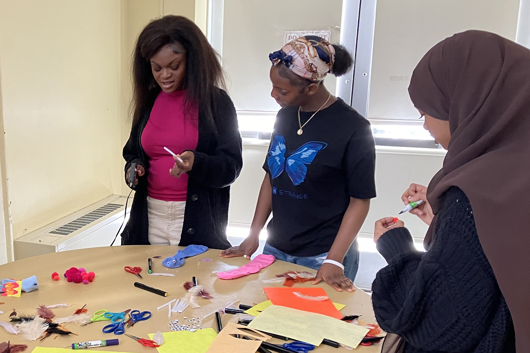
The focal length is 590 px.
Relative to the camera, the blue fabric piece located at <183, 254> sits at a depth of 210 centimetres.
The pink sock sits 202 centimetres from the camera.
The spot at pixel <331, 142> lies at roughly 208 centimetres from the camera.
